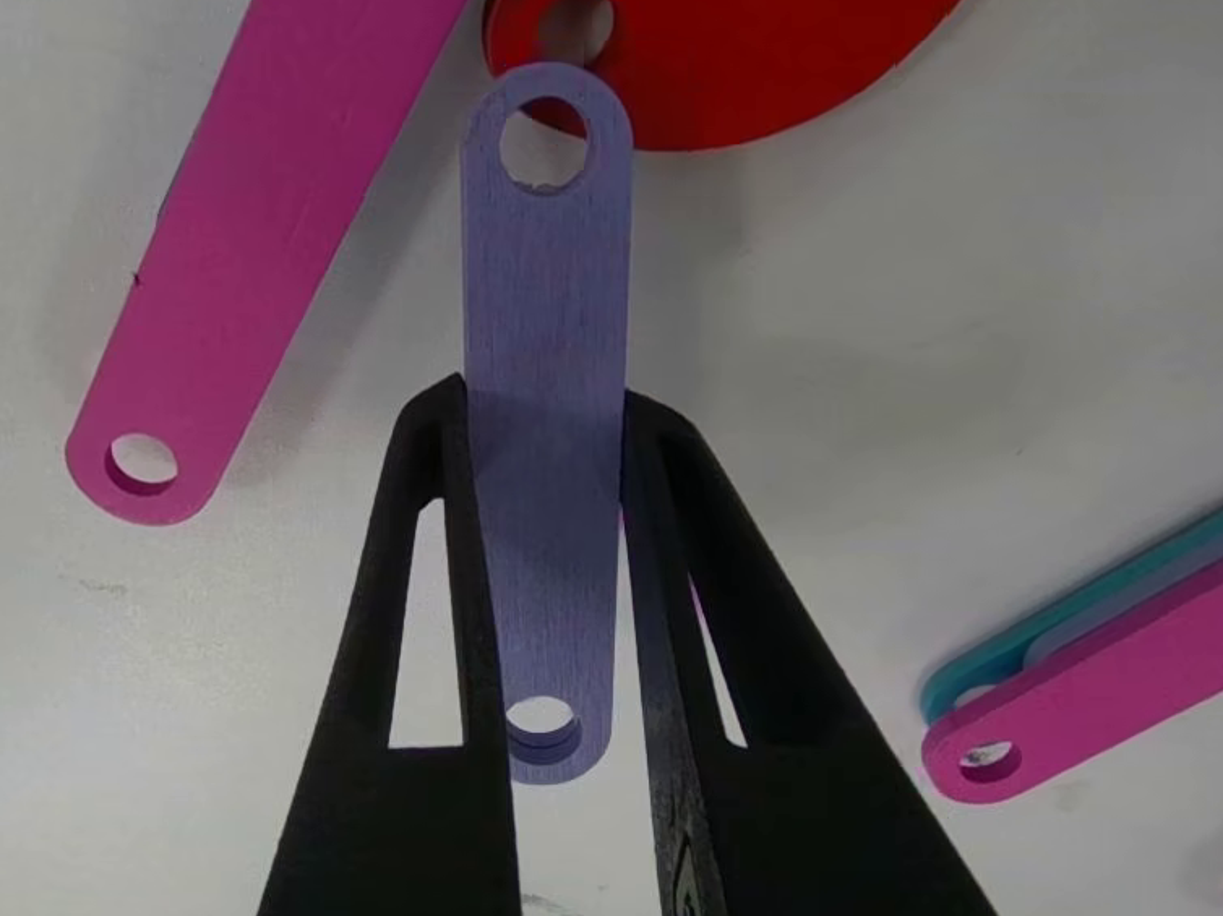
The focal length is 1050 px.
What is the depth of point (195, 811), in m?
0.187
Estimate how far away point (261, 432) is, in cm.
14.8
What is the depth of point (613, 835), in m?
0.188
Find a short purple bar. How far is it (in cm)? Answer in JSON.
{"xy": [547, 370], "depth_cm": 11.5}
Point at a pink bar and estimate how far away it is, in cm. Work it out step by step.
Position in the image: (286, 177)
Edge pixels: (195, 136), (353, 218)
Size in pixels = sqrt((353 - 195)**2 + (218 - 136)**2) = 178 px
Real size ~ 2.0 cm
Distance = focal length * real size / size in pixels = 1050 * 2.0 / 178 = 11.8 cm
